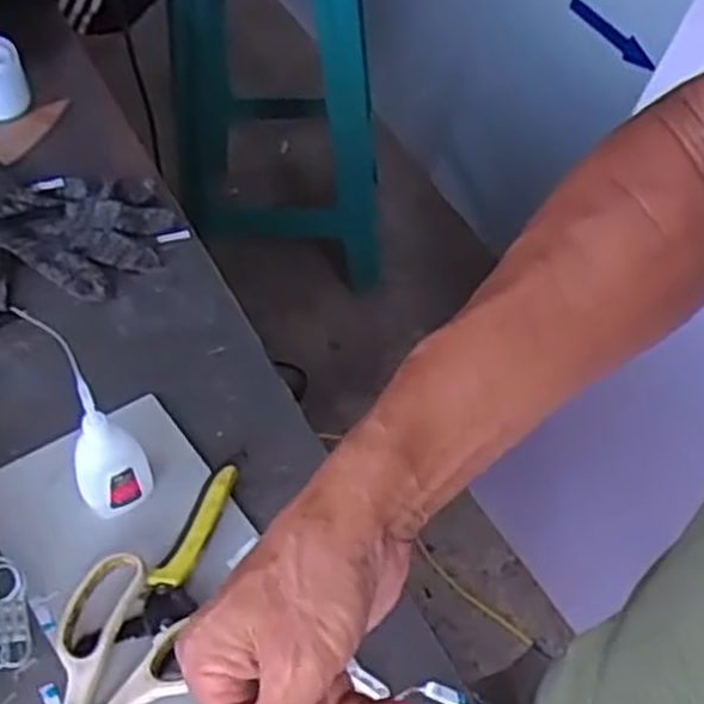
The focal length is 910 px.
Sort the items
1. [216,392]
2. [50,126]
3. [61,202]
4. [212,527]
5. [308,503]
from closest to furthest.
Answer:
[308,503] < [212,527] < [216,392] < [61,202] < [50,126]

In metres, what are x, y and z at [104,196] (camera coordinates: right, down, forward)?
(-0.206, -0.128, 0.778)

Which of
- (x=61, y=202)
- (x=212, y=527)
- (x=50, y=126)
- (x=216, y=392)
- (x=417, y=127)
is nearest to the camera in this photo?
(x=212, y=527)

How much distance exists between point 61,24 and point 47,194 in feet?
1.00

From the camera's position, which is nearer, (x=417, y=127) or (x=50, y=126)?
(x=50, y=126)

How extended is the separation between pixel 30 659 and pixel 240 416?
0.21 meters

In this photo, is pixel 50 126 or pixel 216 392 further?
pixel 50 126

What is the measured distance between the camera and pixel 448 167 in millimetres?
2017

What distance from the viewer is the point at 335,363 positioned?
171.8 centimetres

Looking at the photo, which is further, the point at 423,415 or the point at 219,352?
the point at 219,352

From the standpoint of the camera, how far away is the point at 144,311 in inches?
27.84

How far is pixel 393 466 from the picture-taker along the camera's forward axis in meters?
0.34

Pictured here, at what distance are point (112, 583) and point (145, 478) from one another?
74 mm

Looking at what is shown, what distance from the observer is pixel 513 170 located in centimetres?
202.3

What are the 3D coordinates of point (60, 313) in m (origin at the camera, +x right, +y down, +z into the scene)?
(-0.221, -0.028, 0.697)

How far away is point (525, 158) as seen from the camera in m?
2.02

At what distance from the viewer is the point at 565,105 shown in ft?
6.48

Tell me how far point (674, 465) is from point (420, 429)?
1149 millimetres

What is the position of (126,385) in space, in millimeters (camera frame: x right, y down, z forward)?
(-160, 24, 648)

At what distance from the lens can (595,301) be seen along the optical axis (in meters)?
0.38

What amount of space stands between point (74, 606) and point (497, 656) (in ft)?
3.01

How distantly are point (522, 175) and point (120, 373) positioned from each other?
152.7cm

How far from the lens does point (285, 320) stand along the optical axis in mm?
1707
